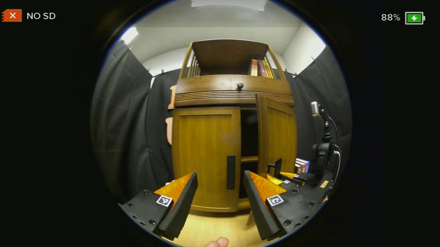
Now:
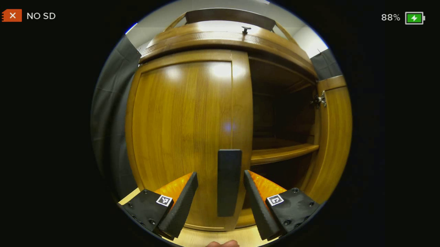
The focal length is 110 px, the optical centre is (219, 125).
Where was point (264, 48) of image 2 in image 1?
[252, 100]
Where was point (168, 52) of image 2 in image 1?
[196, 105]
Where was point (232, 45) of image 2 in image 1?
[232, 103]
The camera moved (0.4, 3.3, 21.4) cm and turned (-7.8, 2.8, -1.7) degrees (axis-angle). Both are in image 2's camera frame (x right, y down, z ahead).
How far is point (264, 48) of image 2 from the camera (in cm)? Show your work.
Same point in image 1: (252, 100)
Lens distortion: too large to triangulate
Depth ≈ 15.9 cm
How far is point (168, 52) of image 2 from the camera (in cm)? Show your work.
Same point in image 1: (196, 105)
Lens distortion: too large to triangulate
Depth ≈ 15.9 cm
